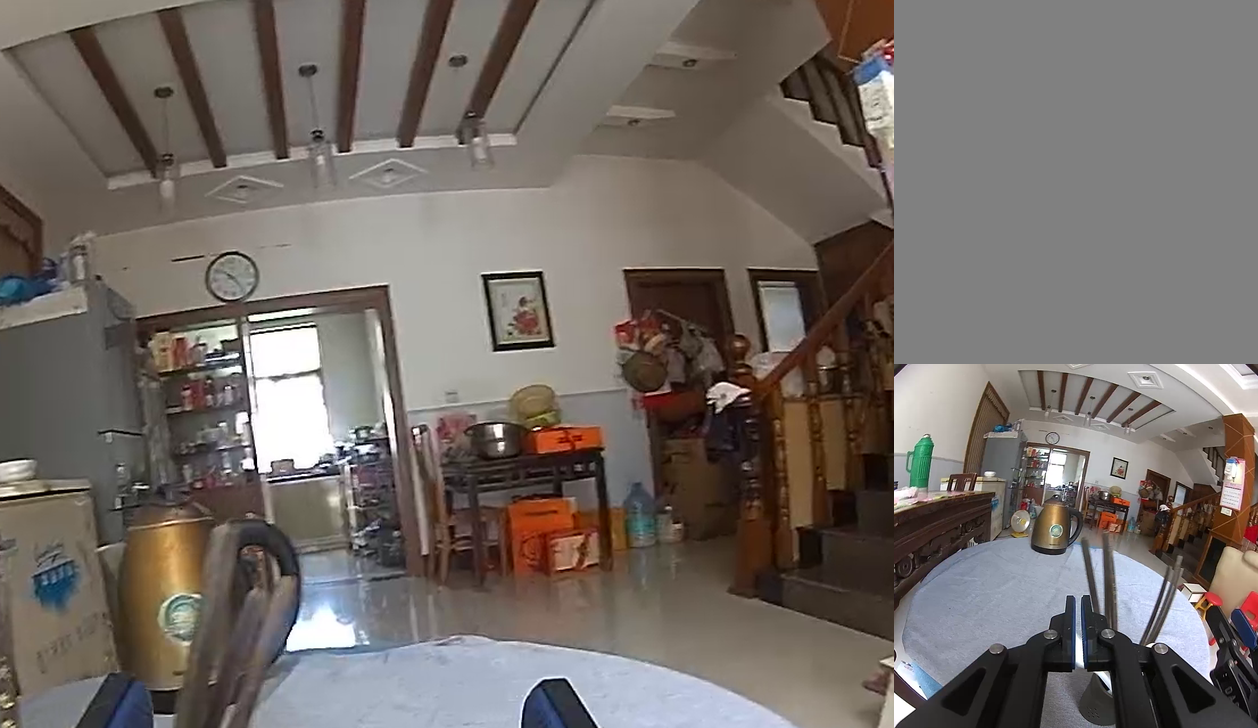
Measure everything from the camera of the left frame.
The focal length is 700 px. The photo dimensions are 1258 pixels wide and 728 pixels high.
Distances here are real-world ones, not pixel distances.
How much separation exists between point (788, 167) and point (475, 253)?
102.84 inches

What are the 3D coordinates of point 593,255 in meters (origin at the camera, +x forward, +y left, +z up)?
(5.201, -1.123, 0.838)

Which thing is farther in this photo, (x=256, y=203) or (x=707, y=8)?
(x=256, y=203)

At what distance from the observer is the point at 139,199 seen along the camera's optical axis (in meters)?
4.167

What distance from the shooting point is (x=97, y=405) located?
276.0 centimetres

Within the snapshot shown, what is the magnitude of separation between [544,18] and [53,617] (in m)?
3.272

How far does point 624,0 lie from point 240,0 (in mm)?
1662

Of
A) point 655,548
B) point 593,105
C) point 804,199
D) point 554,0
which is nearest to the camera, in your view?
point 554,0

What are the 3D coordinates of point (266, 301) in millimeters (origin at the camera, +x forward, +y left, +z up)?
(4716, 1226, 444)

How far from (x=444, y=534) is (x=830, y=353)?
8.733 feet

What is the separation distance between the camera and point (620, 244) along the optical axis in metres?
5.254

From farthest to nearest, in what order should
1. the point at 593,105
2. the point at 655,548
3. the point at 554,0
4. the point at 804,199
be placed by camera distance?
the point at 804,199, the point at 655,548, the point at 593,105, the point at 554,0

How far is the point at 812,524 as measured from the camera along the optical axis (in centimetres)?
293.2

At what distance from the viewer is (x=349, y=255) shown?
4.870m

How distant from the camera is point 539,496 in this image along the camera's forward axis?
4452 mm

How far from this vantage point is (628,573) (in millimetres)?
3826

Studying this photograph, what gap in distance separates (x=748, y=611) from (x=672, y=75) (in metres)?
3.147

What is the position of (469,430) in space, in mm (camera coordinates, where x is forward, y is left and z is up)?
(4215, -142, -396)

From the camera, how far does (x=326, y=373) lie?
16.236 feet

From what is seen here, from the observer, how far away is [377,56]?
328.9 cm

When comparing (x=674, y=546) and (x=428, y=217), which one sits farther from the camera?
(x=428, y=217)

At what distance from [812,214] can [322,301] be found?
4.095m
